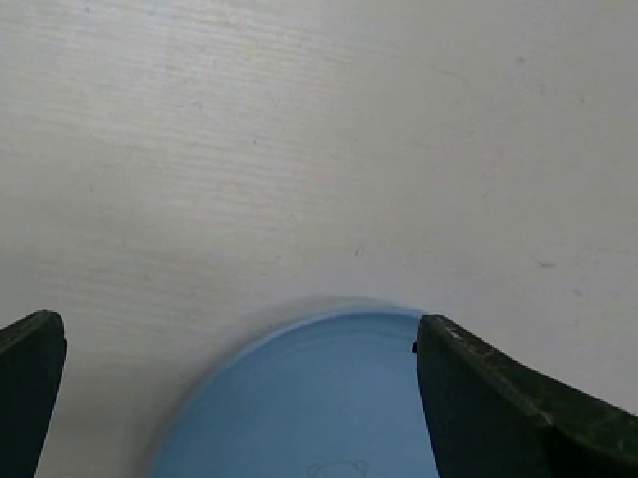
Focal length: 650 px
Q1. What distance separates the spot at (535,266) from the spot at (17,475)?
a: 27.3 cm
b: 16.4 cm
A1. a

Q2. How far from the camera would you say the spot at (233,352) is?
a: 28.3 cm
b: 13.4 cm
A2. a

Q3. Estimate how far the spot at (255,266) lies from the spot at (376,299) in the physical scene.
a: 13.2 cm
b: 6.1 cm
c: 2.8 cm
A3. b

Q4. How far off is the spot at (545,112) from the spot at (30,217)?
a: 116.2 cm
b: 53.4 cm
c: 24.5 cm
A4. c

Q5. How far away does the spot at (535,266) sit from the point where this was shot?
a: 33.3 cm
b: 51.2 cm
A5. a

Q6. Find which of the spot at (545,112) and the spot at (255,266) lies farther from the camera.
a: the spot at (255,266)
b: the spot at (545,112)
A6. b

